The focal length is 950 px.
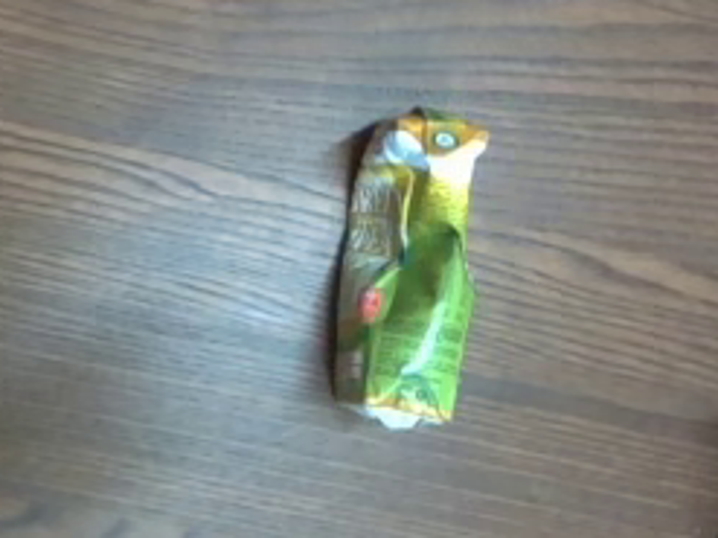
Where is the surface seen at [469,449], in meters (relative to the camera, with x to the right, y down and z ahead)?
(0.048, 0.083, 0.454)

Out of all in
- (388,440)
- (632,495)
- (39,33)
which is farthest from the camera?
(632,495)

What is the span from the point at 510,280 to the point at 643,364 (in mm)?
77

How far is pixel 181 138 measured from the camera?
0.422 metres

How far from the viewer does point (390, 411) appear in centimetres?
39.1

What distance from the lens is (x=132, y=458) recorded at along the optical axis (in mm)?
411

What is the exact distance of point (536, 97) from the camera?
0.471 metres

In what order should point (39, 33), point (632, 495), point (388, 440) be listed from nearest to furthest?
point (39, 33) → point (388, 440) → point (632, 495)

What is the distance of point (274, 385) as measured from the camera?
0.430m

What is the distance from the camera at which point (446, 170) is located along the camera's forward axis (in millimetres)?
417

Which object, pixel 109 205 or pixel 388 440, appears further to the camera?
pixel 388 440

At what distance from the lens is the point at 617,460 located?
474 millimetres

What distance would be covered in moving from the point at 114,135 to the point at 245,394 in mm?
131

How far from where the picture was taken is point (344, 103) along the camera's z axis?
44.4 cm

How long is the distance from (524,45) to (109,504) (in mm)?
290

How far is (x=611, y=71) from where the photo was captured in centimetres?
48.2

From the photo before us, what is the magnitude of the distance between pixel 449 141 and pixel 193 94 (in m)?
0.116

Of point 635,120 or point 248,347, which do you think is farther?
point 635,120

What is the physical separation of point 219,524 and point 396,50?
23.3 centimetres

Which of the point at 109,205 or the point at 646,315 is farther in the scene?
the point at 646,315

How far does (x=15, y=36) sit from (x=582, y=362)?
11.97 inches

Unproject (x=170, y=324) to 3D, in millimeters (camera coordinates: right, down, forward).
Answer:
(-85, 25, 418)

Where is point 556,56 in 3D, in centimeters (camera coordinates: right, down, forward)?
(9.3, -10.3, 47.5)
